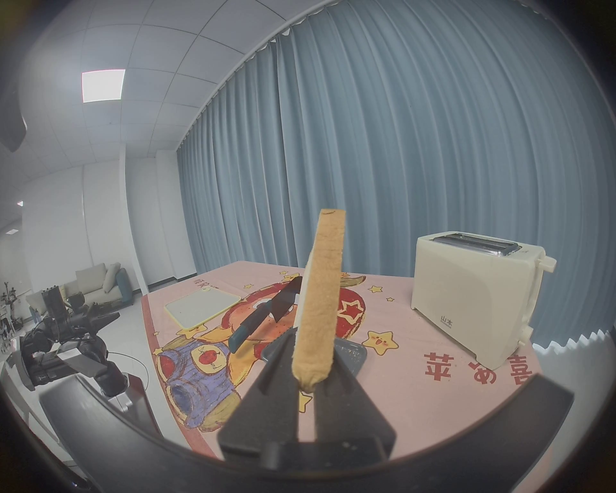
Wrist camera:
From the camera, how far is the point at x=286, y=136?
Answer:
1155 millimetres.
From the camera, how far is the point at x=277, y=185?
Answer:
1328 millimetres.
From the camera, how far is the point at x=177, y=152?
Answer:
2806 millimetres.
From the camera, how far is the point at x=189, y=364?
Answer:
231 millimetres.
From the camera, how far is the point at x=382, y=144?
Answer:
842 millimetres.
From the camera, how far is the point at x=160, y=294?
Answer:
572 millimetres.
